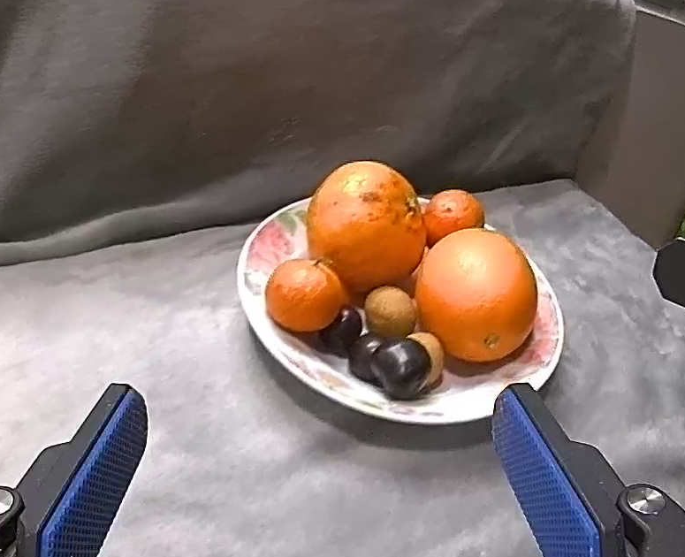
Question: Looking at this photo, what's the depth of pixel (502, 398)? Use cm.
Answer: ~11.7 cm.

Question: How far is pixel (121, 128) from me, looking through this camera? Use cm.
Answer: ~27.9 cm.

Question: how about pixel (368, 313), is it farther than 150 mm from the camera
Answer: Yes.

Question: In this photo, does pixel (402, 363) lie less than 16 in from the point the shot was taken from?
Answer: Yes.

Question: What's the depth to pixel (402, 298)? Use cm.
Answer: ~28.1 cm.

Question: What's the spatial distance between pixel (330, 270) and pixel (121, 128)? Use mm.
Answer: ~143 mm.

